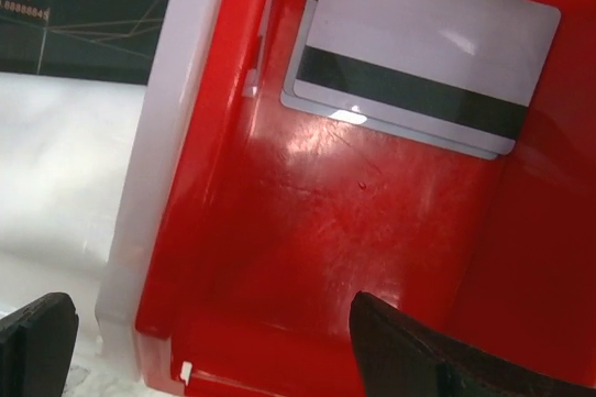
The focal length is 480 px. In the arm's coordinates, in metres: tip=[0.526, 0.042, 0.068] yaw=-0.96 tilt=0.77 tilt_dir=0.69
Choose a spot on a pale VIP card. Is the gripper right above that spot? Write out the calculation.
Pale VIP card: pixel (420, 54)
Spot straight below the gripper: (224, 278)
Offset right in the image ≈ 0.074 m
Offset up in the image ≈ 0.085 m
Image right, in the arm's axes = (cos(yaw), sin(yaw)) = (cos(-0.96), sin(-0.96)) = (0.574, -0.819)
Image up, in the arm's axes = (-sin(yaw), cos(yaw)) = (0.819, 0.574)
Move = offset right · image right + offset up · image up = 0.074 · (0.574, -0.819) + 0.085 · (0.819, 0.574) = (0.112, -0.012) m
Goal = tip + move = (0.526, 0.042) + (0.112, -0.012) = (0.638, 0.030) m
Distance to move = √(0.112² + (-0.012)²) = 0.113 m
Lined up (within 0.02 m)? 0.113 ≥ 0.02, so no
